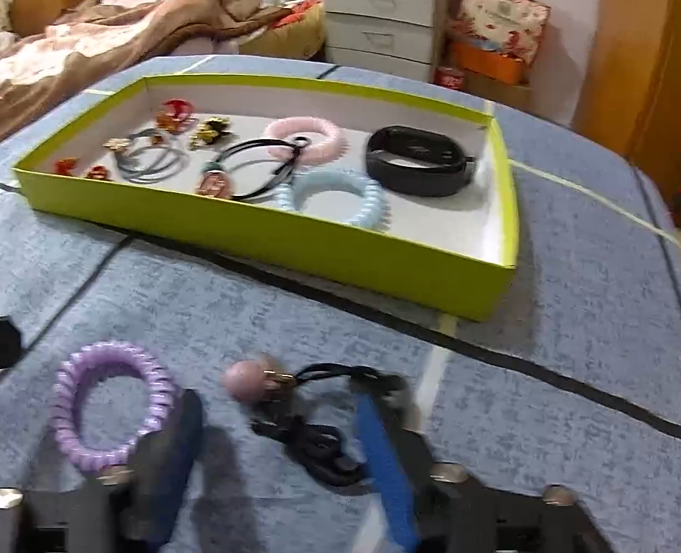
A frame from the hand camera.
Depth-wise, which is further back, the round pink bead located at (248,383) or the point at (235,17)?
The point at (235,17).
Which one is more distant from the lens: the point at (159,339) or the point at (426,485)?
The point at (159,339).
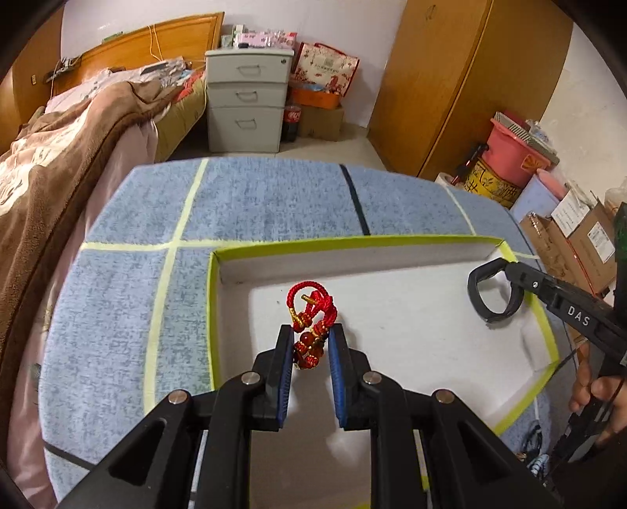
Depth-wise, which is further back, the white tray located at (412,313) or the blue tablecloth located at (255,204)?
The blue tablecloth.
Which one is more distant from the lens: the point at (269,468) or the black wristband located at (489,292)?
The black wristband located at (489,292).
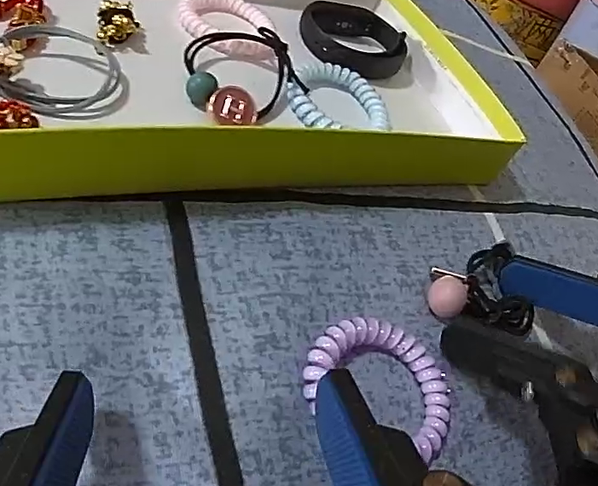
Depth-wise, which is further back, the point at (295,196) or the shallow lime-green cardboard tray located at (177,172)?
The point at (295,196).
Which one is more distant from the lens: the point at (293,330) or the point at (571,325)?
The point at (571,325).
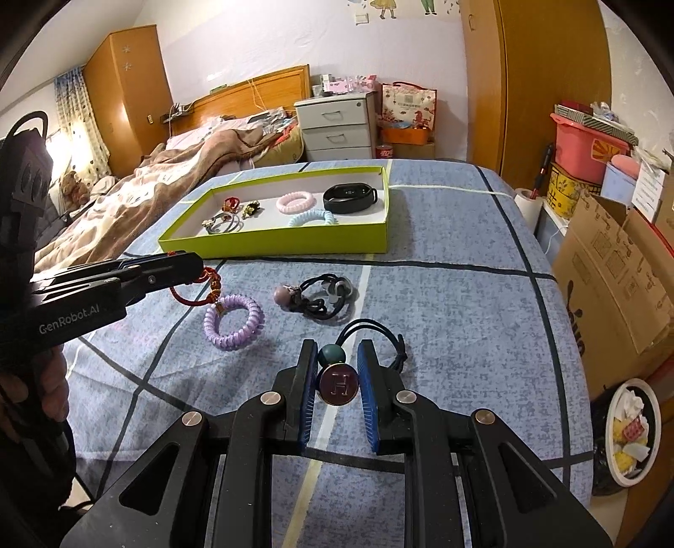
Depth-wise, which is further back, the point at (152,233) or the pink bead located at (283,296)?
The point at (152,233).
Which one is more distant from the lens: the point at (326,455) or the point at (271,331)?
The point at (271,331).
